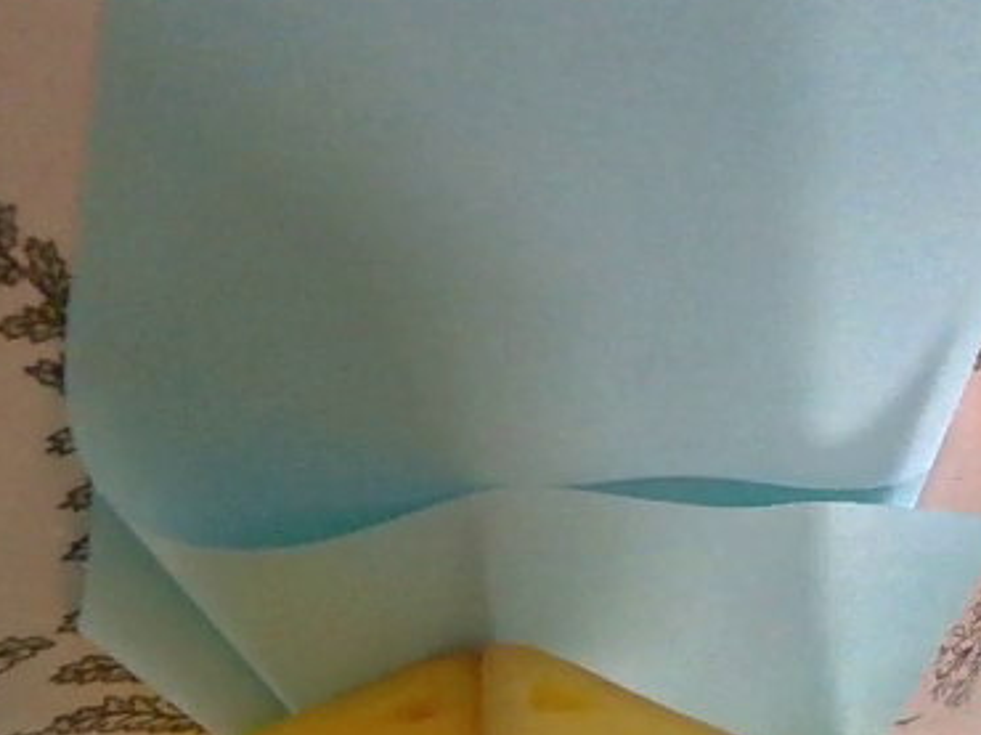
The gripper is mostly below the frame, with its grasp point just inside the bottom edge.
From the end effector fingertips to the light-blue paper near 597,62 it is 5.7 cm.
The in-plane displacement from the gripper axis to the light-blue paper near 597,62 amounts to 0.8 cm right and 5.6 cm up.
